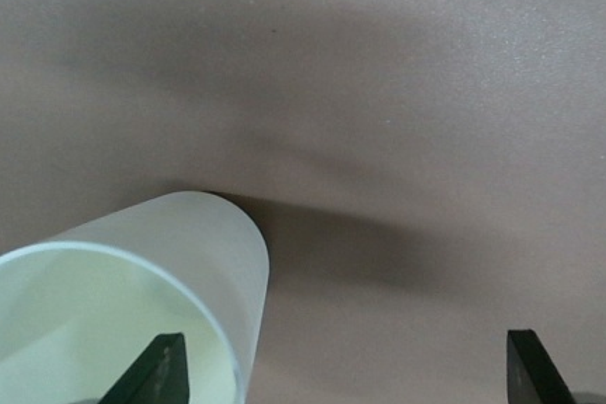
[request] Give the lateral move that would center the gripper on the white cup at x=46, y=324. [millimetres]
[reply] It's 90 millimetres to the left.
